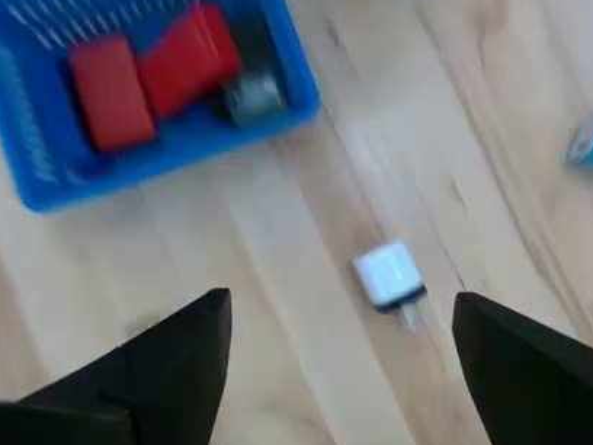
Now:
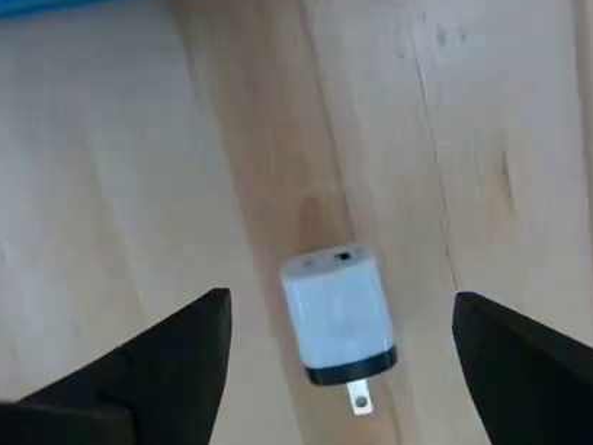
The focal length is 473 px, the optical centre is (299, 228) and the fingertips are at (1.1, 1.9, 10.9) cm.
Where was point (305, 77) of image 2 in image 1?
[343, 166]
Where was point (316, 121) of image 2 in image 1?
[353, 185]
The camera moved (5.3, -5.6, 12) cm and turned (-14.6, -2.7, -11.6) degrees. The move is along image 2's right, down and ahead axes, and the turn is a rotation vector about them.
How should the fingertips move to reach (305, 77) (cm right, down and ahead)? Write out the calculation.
Match in image 1: (343, 166)
Lens distortion: small
With the camera's turn undone = (343, 166) rotated by (14.6, 2.7, 11.6) degrees = (395, 50)
Shift in x = 395 - 305 = 90 px
Pixels from centre = 395 - 299 = 96 px
Depth = (focal length * move right - pixels from centre * move ahead) / shift = (473 * 5.3 - 96 * 12) / 90 = (2506.9 - 1152) / 90 = 1354.9 / 90 = 15.1 cm
Right of the camera = (x - centre x) * depth / focal length = (305 - 299) * 15.1 / 473 = 0.2 cm
Down from the camera = (y - centre y) * depth / focal length = (77 - 228) * 15.1 / 473 = -4.8 cm
Offset = (right, down, depth) - fingertips = (0.2, -4.8, 15.1) - (1.1, 1.9, 10.9) = (-0.9, -6.7, 4.2) cm
Is that point where the fingertips would close? no
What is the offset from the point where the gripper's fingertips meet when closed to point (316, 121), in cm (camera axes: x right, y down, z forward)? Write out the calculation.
Match in image 1: (353, 185)
Lens distortion: small
With the camera's turn undone = (353, 185) rotated by (14.6, 2.7, 11.6) degrees = (400, 73)
Shift in x = 400 - 316 = 84 px
Pixels from centre = 400 - 299 = 101 px
Depth = (focal length * move right - pixels from centre * move ahead) / shift = (473 * 5.3 - 101 * 12) / 84 = (2506.9 - 1212) / 84 = 1294.9 / 84 = 15.4 cm
Right of the camera = (x - centre x) * depth / focal length = (316 - 299) * 15.4 / 473 = 0.6 cm
Down from the camera = (y - centre y) * depth / focal length = (121 - 228) * 15.4 / 473 = -3.5 cm
Offset = (right, down, depth) - fingertips = (0.6, -3.5, 15.4) - (1.1, 1.9, 10.9) = (-0.5, -5.4, 4.5) cm
Is that point where the fingertips would close? no
